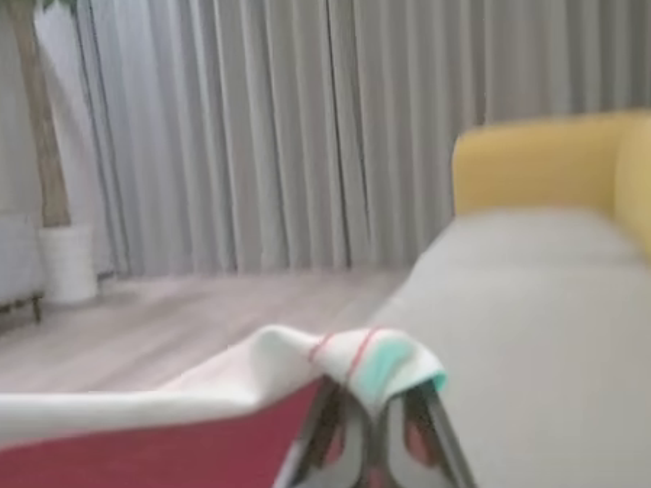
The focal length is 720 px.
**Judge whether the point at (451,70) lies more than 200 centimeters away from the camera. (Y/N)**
Y

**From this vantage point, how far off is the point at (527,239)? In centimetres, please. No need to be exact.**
Its depth is about 186 centimeters.

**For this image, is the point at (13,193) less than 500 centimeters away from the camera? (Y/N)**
Y

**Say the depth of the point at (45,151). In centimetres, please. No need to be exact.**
Roughly 335 centimeters.

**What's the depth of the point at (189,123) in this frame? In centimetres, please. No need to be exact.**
Depth: 386 centimeters.

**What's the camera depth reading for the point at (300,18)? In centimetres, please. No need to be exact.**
365 centimeters from the camera.

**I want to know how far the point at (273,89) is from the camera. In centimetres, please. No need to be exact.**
I'd estimate 373 centimeters.

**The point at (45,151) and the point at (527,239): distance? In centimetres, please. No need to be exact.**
Best guess: 235 centimeters.

